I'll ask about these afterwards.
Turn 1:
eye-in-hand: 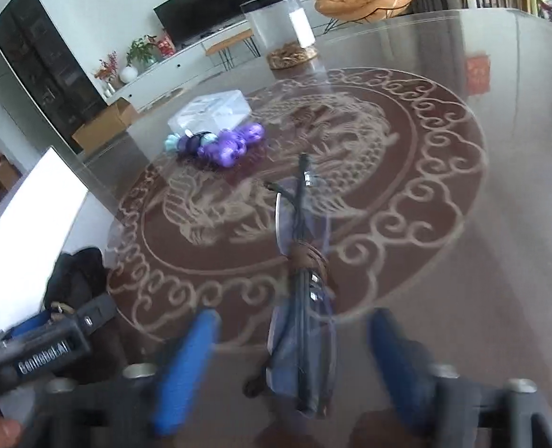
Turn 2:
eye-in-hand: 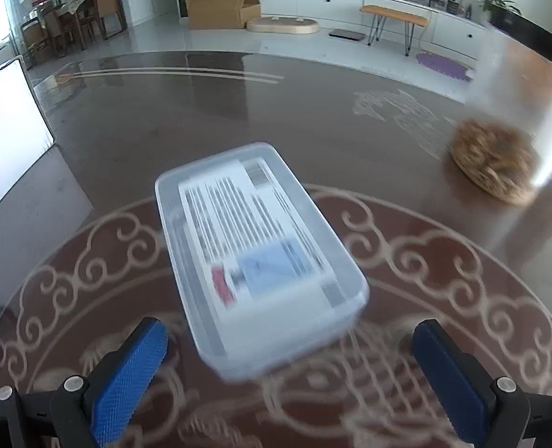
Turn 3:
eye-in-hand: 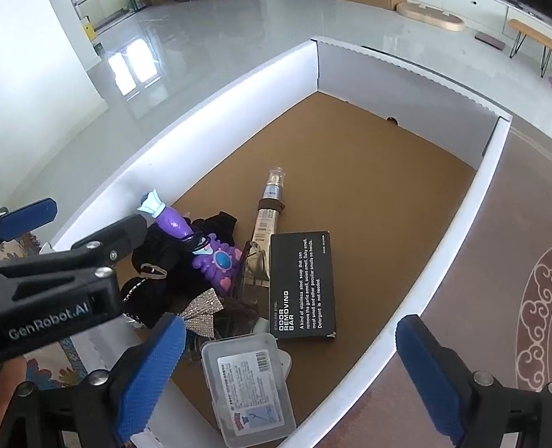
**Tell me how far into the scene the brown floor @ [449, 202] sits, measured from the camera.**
11.9 inches

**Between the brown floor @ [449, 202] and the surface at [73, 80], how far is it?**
77.9 inches

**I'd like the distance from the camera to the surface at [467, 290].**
10.0 inches

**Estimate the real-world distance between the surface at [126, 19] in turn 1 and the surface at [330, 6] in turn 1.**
79.9 inches

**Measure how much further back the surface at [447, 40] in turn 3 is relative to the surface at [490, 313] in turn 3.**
53.0 inches

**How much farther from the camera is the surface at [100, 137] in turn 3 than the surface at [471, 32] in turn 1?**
49.0 inches

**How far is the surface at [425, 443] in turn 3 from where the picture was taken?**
7.3 inches

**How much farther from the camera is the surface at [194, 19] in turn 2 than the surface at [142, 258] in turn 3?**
77.1 inches

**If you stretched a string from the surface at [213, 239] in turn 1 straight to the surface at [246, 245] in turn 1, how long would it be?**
1.2 inches

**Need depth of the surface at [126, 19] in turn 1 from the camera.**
82.5 inches

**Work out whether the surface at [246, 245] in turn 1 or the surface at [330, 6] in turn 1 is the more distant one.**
the surface at [330, 6] in turn 1

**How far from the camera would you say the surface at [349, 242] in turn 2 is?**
5.3 inches

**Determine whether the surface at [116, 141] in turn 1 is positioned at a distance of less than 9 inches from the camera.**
no

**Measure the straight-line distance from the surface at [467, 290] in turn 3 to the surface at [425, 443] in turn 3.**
6.4 inches

